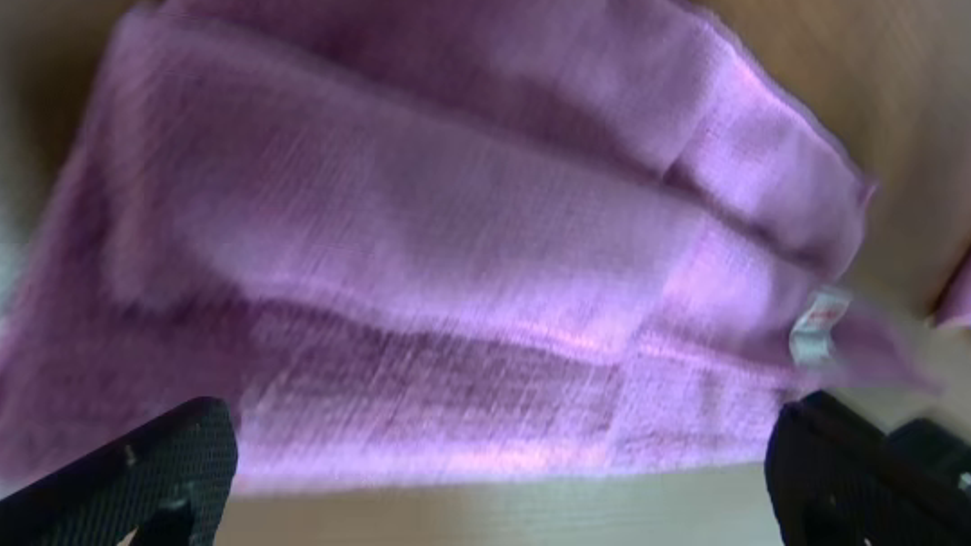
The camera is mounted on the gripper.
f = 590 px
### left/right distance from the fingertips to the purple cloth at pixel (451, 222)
0.007 meters to the left

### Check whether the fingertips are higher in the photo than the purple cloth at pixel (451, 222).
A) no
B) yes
A)

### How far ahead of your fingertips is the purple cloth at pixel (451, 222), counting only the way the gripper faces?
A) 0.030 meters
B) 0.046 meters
A)

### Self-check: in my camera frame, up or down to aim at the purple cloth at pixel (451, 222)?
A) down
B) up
B)

